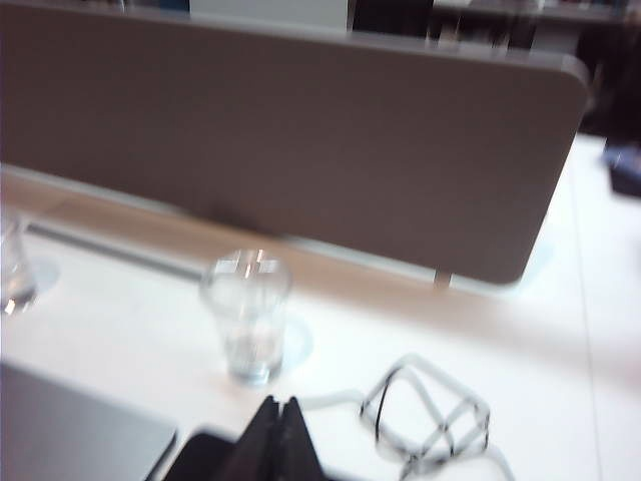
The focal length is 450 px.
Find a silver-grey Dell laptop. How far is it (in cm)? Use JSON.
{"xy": [63, 435], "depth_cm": 46.0}
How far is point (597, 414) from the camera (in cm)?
51.6
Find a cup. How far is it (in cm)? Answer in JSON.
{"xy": [245, 286], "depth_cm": 46.6}
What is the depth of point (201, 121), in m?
0.662
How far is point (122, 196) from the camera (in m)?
0.877
